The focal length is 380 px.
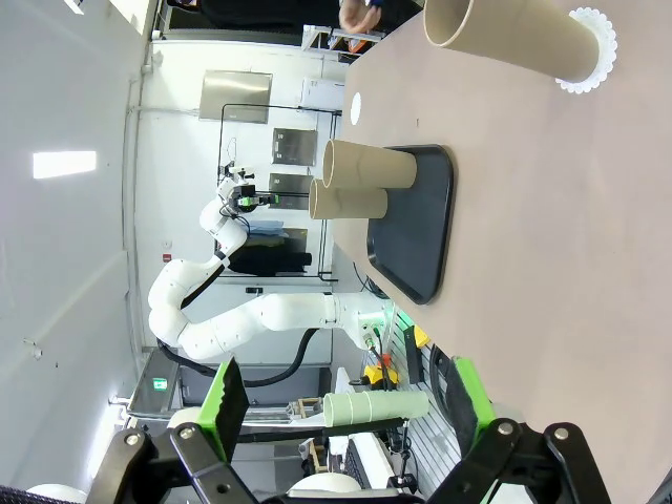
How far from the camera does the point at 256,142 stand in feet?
13.551

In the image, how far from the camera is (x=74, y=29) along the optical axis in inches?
76.27

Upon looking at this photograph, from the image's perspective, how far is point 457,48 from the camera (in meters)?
0.265

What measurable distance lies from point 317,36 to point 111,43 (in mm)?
1964

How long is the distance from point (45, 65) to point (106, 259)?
2.076m

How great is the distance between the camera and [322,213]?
768 millimetres

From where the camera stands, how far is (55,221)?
2249mm

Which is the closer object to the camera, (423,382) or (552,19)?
(552,19)

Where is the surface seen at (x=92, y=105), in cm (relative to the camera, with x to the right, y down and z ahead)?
(-215.6, -135.7, 261.7)

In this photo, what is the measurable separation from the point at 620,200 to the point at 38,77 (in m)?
2.859

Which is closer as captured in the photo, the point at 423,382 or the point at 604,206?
the point at 604,206

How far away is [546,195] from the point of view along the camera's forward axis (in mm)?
362

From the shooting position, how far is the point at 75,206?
101.10 inches

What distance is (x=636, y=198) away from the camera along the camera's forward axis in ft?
0.815

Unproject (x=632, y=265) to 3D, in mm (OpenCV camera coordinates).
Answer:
(244, 3, 255)

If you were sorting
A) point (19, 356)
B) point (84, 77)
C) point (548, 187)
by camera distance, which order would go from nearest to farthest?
point (548, 187), point (19, 356), point (84, 77)

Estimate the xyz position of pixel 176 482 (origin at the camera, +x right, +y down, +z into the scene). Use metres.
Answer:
(-0.047, 0.063, 0.089)

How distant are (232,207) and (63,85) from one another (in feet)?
7.303

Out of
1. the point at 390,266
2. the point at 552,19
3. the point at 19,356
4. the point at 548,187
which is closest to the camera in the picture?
the point at 552,19

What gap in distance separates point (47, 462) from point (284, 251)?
10.850 feet

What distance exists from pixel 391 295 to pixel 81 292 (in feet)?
9.978

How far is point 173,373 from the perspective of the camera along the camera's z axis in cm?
456.9

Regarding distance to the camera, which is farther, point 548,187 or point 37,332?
point 37,332
